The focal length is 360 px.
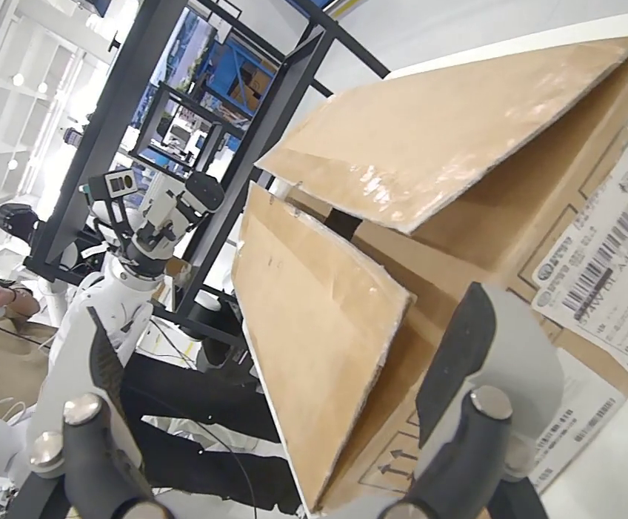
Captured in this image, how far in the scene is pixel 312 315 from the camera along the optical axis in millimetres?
203

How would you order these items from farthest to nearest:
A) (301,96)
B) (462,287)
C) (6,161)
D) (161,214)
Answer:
1. (6,161)
2. (301,96)
3. (161,214)
4. (462,287)

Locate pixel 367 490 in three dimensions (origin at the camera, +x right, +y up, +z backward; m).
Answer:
(0.025, -0.110, -0.166)

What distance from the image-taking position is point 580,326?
6.63 inches

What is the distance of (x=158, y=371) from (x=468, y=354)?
927 mm

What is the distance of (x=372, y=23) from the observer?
2757 mm

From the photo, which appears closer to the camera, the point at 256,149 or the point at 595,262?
the point at 595,262

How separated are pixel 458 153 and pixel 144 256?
1.351ft

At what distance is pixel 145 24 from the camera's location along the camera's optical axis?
0.684 meters

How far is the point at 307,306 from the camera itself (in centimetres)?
20.9

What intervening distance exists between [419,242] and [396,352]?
5.6 centimetres

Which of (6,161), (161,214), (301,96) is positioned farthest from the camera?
(6,161)

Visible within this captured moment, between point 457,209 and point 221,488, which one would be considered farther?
point 221,488

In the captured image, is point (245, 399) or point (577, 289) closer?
point (577, 289)

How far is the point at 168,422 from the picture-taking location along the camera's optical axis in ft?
2.867

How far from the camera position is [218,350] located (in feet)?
4.915

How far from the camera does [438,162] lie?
0.150 meters

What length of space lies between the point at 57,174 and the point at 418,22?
4.914 m

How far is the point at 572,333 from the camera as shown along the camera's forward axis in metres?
0.168

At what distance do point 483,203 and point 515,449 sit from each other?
0.357 ft

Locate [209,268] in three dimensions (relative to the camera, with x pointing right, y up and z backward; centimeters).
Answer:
(-26.0, -3.1, -86.2)

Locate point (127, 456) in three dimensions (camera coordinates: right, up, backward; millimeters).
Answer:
(-40, -42, -71)

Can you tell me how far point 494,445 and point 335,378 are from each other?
10.5 centimetres
